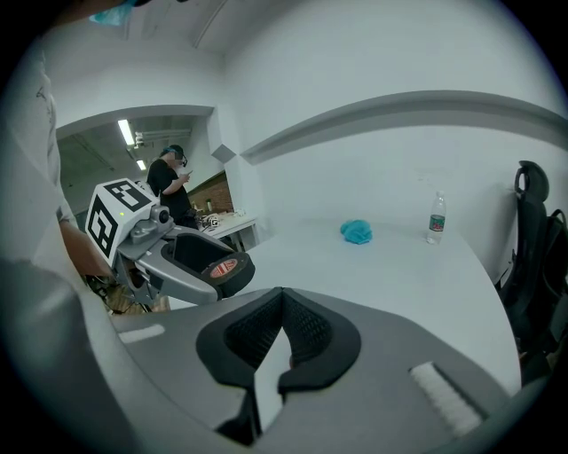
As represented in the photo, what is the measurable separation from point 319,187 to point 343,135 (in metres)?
0.420

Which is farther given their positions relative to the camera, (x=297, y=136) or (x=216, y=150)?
(x=216, y=150)

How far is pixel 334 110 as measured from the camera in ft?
2.152

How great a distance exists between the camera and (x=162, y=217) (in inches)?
5.40

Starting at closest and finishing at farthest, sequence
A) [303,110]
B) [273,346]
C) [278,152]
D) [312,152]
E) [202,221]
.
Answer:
[273,346], [303,110], [312,152], [278,152], [202,221]

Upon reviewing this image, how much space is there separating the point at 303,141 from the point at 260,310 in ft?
3.894

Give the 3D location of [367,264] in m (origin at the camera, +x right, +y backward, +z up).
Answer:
(0.292, -0.413, -0.142)

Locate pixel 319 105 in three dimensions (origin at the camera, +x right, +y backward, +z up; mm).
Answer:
(227, -689, 774)

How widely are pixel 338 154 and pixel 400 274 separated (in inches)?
32.66

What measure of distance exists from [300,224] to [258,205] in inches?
32.91

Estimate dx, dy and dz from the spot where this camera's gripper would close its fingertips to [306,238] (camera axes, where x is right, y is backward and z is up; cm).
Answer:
(12.8, -60.6, -2.8)

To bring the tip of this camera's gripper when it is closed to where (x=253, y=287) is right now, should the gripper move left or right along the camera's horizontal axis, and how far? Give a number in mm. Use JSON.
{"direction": "left", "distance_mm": 95}

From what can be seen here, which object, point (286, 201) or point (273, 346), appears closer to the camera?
point (273, 346)

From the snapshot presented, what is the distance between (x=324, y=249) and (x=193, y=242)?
1.671 feet

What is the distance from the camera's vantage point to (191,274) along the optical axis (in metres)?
0.117

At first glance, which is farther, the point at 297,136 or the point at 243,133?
the point at 243,133

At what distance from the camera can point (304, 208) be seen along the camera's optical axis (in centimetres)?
118.9

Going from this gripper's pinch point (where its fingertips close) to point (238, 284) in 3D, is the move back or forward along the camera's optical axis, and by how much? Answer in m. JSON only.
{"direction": "forward", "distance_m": 0.029}

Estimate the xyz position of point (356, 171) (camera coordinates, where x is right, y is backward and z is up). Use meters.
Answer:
(0.484, -0.804, 0.351)

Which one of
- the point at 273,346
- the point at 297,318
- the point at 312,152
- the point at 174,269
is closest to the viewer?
the point at 297,318

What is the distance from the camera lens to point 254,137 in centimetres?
116.8

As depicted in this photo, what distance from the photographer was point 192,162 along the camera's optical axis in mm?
2877

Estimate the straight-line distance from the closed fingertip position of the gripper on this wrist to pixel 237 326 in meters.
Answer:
0.055

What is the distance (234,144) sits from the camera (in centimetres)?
134.8

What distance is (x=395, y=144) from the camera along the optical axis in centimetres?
59.2

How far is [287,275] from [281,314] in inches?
14.88

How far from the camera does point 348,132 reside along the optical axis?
0.749 m
